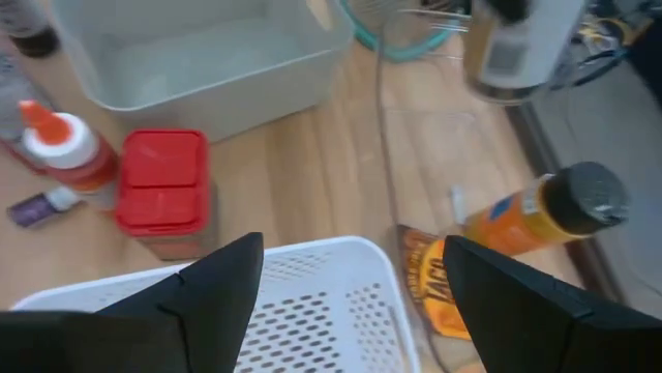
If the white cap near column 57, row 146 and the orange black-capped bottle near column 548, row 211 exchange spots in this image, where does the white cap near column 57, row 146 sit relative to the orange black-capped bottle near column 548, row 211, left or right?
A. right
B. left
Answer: A
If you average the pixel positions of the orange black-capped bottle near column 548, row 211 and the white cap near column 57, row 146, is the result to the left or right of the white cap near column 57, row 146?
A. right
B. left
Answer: A
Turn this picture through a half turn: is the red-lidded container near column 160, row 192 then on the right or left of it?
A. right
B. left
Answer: A
